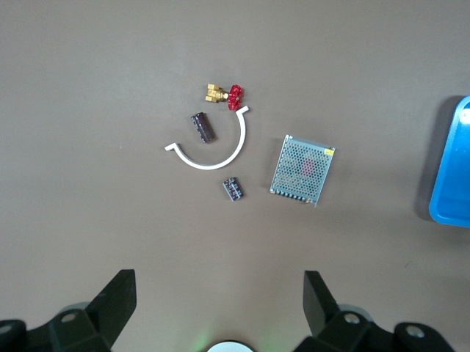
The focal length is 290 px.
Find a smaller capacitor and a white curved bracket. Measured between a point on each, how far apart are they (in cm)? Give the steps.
Smaller capacitor: pixel (200, 120), depth ~ 59.7 cm
White curved bracket: pixel (173, 147), depth ~ 61.4 cm
Offset across the image ~ 8.0 cm
Depth offset = 61.4 - 59.7 = 1.7 cm
Distance = sqrt(offset across the image**2 + depth offset**2) = sqrt(8.0**2 + 1.7**2) = 8.2 cm
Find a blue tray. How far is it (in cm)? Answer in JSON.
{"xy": [449, 205], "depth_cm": 60.6}
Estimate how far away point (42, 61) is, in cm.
62.5
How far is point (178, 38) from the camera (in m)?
0.592
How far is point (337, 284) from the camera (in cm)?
66.4
